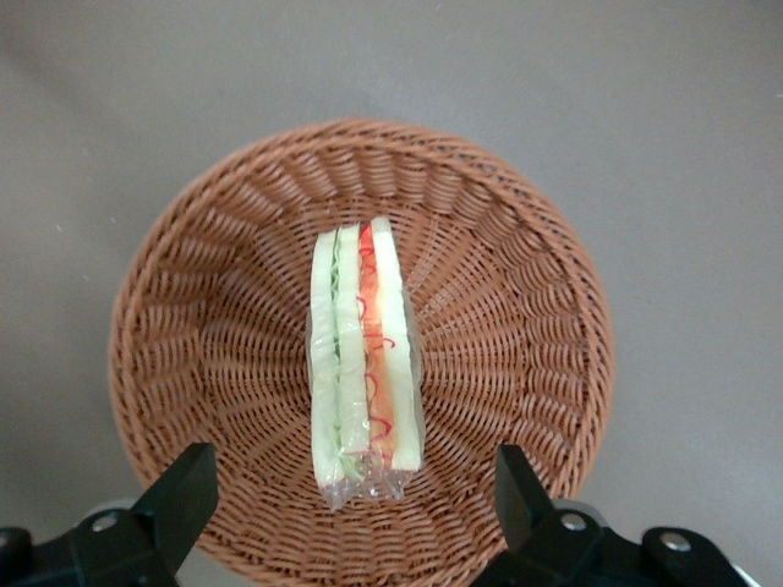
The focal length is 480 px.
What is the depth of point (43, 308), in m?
0.315
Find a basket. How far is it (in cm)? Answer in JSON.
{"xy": [208, 366], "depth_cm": 31.5}
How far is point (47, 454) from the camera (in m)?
0.328
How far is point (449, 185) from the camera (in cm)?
27.7
